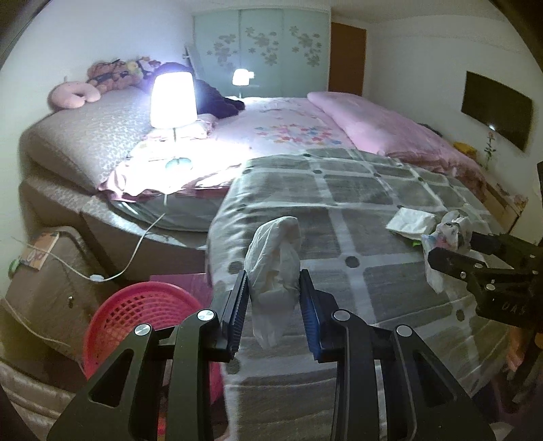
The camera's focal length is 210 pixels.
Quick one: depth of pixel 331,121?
1179 millimetres
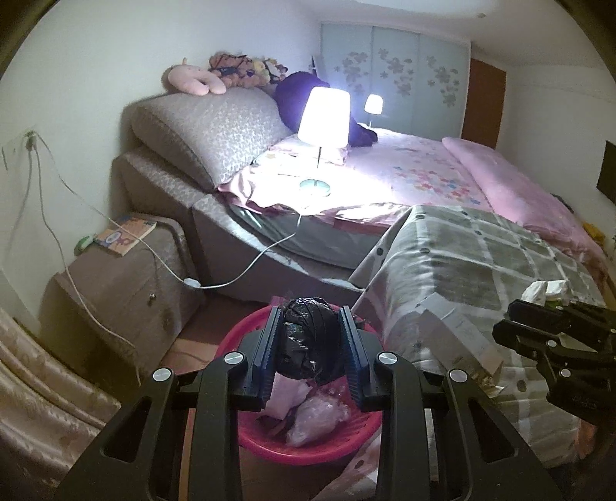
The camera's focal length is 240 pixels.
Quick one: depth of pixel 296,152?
1064 millimetres
